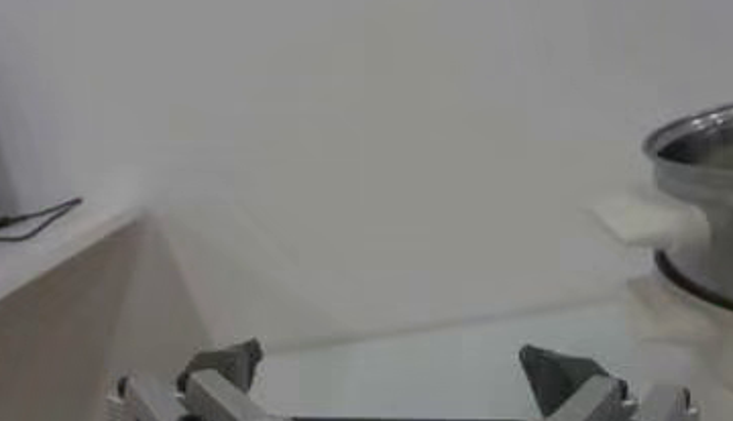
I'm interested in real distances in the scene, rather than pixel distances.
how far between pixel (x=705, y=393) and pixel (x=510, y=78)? Approx. 37.4 cm
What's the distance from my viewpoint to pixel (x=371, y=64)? Approx. 69.7 cm
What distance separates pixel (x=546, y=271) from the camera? Approx. 72.1 cm
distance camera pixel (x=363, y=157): Approx. 72.1 cm
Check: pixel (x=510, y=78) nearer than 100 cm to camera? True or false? True
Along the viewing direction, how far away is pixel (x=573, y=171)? Approx. 69.3 cm
